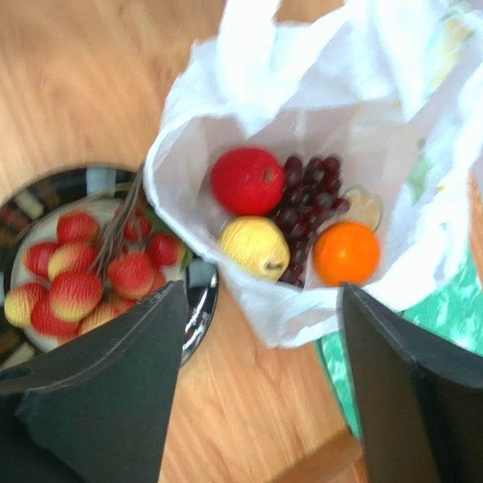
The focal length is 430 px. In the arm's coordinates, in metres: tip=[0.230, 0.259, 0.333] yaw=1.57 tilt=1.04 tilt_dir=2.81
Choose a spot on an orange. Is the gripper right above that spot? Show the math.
Orange: at (346, 253)
Spot straight below the gripper: (124, 280)
Error right in the picture: about 0.246 m
Error up in the picture: about 0.028 m
Picture right, in the arm's axes = (cos(yaw), sin(yaw)) = (cos(1.57), sin(1.57)) = (0.001, 1.000)
Picture up, in the arm's axes = (-sin(yaw), cos(yaw)) = (-1.000, 0.001)
Move = error right * picture right + error up * picture up = 0.246 * (0.001, 1.000) + 0.028 * (-1.000, 0.001) = (-0.028, 0.246) m
New position = tip + move = (0.230, 0.259) + (-0.028, 0.246) = (0.202, 0.505) m
Length of the move = sqrt((-0.028)^2 + 0.246^2) = 0.248 m
Lined up (within 0.02 m)? 0.248 >= 0.02, so no
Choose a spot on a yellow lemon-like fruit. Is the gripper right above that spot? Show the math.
Yellow lemon-like fruit: at (255, 247)
Spot straight below the gripper: (124, 280)
Error right in the picture: about 0.119 m
Error up in the picture: about 0.031 m
Picture right, in the arm's axes = (cos(yaw), sin(yaw)) = (cos(1.57), sin(1.57)) = (0.001, 1.000)
Picture up, in the arm's axes = (-sin(yaw), cos(yaw)) = (-1.000, 0.001)
Move = error right * picture right + error up * picture up = 0.119 * (0.001, 1.000) + 0.031 * (-1.000, 0.001) = (-0.031, 0.119) m
New position = tip + move = (0.230, 0.259) + (-0.031, 0.119) = (0.199, 0.378) m
Length of the move = sqrt((-0.031)^2 + 0.119^2) = 0.123 m
Lined up (within 0.02 m)? 0.123 >= 0.02, so no
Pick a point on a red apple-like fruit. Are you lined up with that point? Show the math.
Red apple-like fruit: at (247, 180)
Spot straight below the gripper: (124, 280)
Error right in the picture: about 0.118 m
Error up in the picture: about 0.098 m
Picture right, in the arm's axes = (cos(yaw), sin(yaw)) = (cos(1.57), sin(1.57)) = (0.001, 1.000)
Picture up, in the arm's axes = (-sin(yaw), cos(yaw)) = (-1.000, 0.001)
Move = error right * picture right + error up * picture up = 0.118 * (0.001, 1.000) + 0.098 * (-1.000, 0.001) = (-0.098, 0.118) m
New position = tip + move = (0.230, 0.259) + (-0.098, 0.118) = (0.132, 0.377) m
Length of the move = sqrt((-0.098)^2 + 0.118^2) = 0.153 m
Lined up (within 0.02 m)? 0.153 >= 0.02, so no
